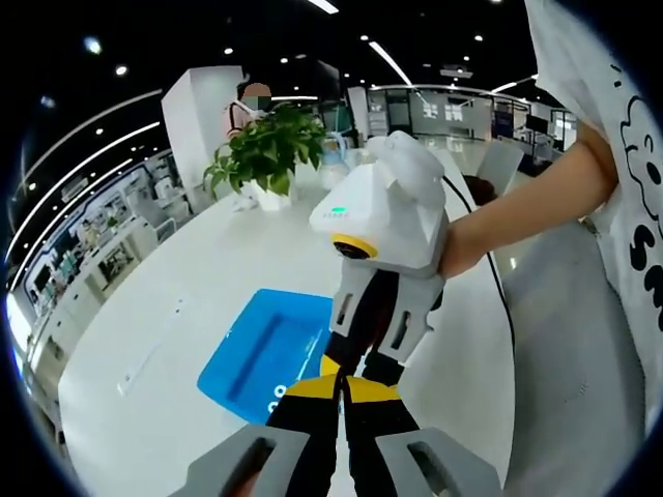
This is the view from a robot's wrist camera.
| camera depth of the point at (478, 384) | 0.193 m. |
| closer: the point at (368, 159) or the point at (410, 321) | The point at (410, 321). |
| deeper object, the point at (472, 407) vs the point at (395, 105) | The point at (395, 105). |
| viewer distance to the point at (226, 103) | 2.094 m. |
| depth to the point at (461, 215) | 0.488 m. |
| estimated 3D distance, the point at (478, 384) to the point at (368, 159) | 0.619 m. |
